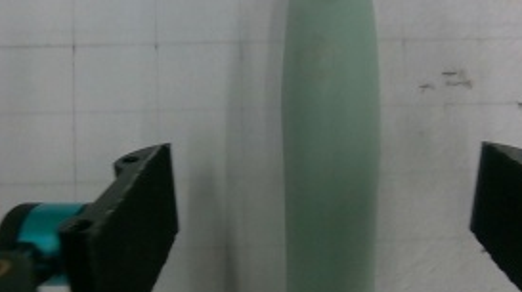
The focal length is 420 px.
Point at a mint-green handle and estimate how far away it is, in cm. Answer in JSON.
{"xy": [329, 92], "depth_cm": 9.8}
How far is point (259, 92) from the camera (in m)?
0.121
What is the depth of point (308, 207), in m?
0.098
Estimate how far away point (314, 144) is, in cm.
9.8
